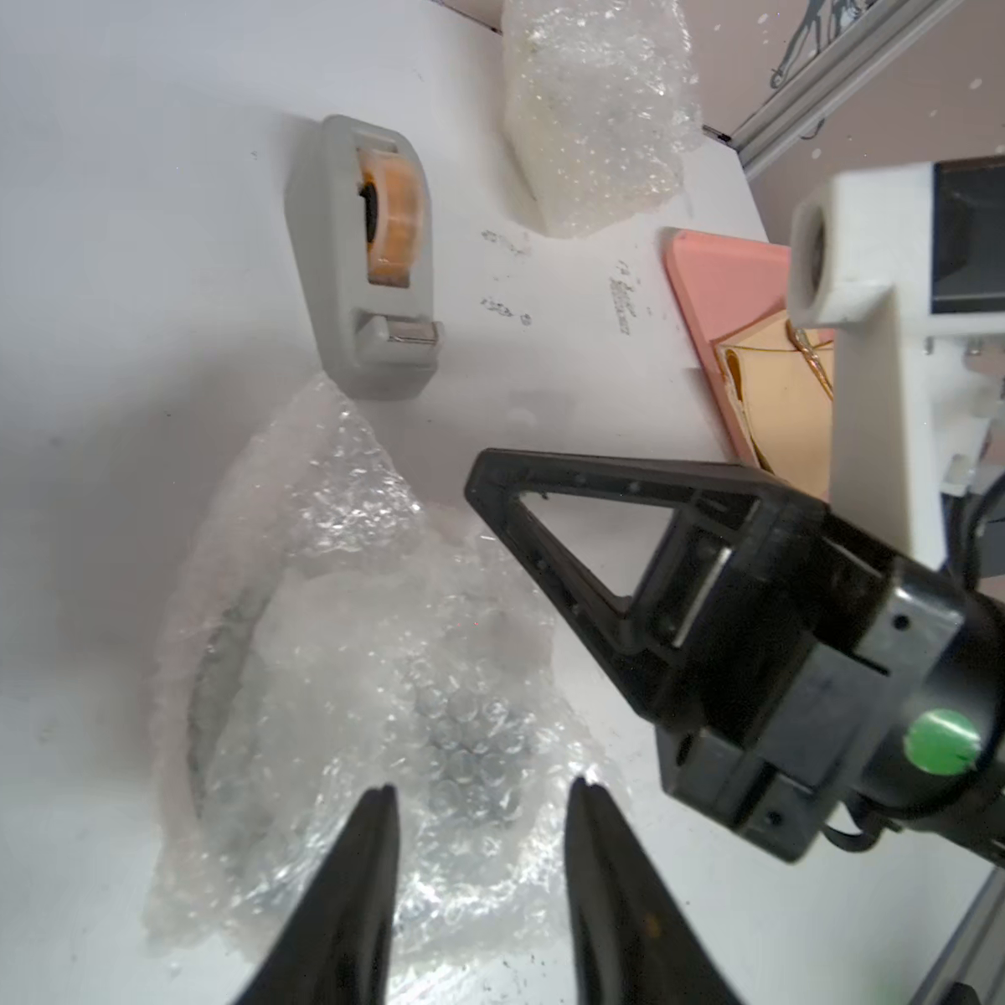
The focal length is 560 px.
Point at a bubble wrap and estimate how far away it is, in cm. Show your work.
Position in the image: (605, 113)
Opposite edges: (505, 119), (700, 113)
Span in the image = sqrt((700 - 505)**2 + (119 - 113)**2) = 195 px
True span ~ 13.1 cm
Depth = focal length * true span / span in the image = 560 * 13.1 / 195 = 37.6 cm
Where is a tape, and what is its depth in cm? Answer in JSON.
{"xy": [398, 207], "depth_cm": 24.6}
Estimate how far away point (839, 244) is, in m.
0.13
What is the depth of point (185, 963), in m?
0.18
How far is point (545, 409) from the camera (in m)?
0.35
